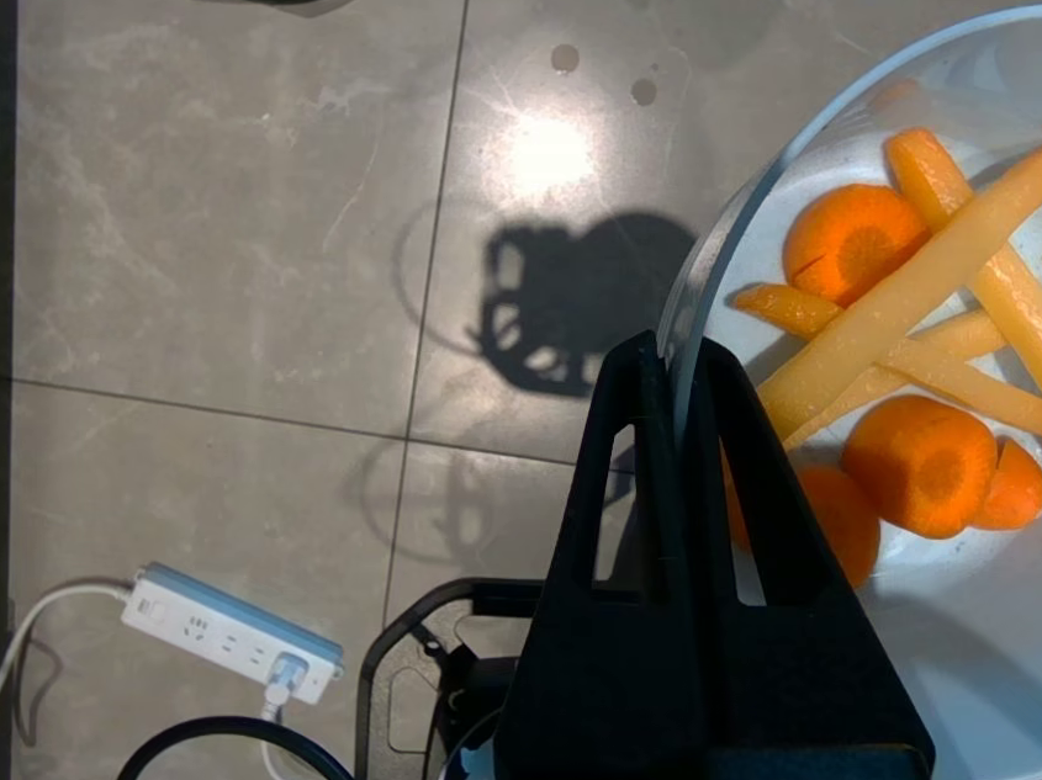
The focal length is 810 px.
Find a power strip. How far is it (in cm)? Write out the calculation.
Location: (180, 610)
Endpoints: (132, 589), (336, 678)
Apparent span = √((336 − 132)² + (678 − 589)²) = 223 px
Real span ≈ 21.4 cm
Distance from the camera = focal length × real span ÷ apparent span = 810 × 21.4 ÷ 223 = 77.7 cm
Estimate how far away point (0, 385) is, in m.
0.74
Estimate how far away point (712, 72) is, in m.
0.72
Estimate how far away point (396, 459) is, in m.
0.78
